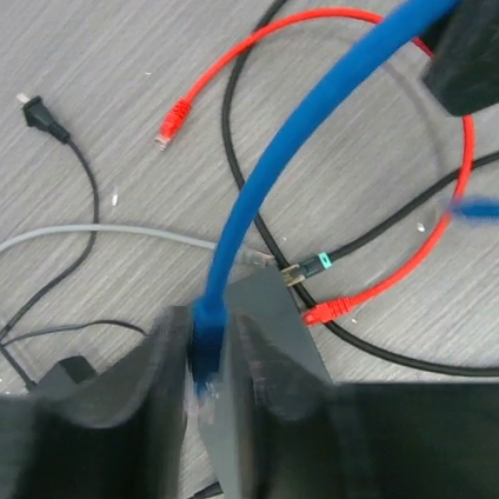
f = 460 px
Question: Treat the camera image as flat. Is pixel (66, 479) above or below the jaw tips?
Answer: Below

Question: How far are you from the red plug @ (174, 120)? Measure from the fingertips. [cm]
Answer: Roughly 25.5 centimeters

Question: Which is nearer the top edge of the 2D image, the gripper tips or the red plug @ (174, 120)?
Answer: The red plug @ (174, 120)

